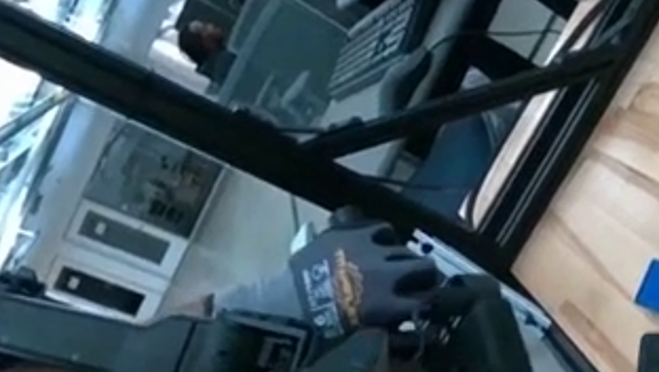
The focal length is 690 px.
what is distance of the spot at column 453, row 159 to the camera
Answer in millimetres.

Approx. 1154 millimetres

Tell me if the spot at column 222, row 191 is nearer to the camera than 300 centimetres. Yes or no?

No

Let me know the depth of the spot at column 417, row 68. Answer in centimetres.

Approx. 100.5 centimetres

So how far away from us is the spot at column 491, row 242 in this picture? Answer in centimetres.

Approx. 66.3 centimetres

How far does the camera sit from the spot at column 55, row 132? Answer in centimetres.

Approx. 477.3 centimetres

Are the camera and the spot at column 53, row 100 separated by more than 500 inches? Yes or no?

No

